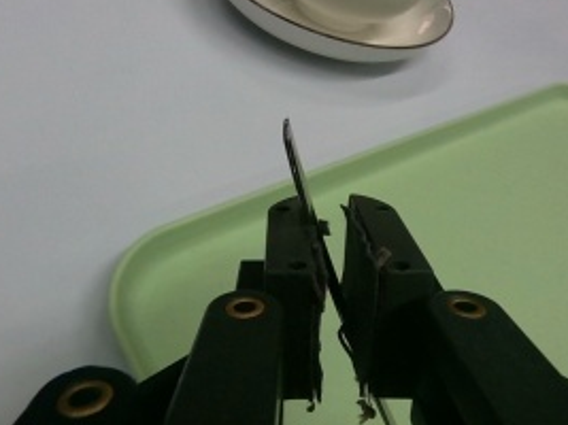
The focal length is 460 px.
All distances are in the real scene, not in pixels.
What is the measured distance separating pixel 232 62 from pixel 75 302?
175 millimetres

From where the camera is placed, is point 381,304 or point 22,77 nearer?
point 381,304

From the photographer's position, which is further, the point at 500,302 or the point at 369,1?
the point at 369,1

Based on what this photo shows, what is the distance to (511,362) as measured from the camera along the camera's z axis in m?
0.06

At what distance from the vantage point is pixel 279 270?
79mm

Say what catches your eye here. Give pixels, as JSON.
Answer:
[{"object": "spoon", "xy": [298, 168]}, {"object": "saucer", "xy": [335, 37]}]

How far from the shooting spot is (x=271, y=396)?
5.4 cm

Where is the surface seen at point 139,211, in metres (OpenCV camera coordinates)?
(-0.062, 0.000, 0.200)

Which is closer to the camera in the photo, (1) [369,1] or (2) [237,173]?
(2) [237,173]

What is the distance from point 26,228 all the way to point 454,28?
1.185 feet

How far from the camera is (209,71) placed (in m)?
0.27

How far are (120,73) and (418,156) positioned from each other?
171mm

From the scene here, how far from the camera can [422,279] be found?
0.252ft

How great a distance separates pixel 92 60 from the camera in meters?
0.25

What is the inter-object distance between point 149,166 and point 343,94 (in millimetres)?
136

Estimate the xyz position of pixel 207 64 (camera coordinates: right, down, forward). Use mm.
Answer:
(-45, -88, 276)

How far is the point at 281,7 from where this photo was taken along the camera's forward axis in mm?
317

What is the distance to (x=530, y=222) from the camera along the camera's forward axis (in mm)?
257
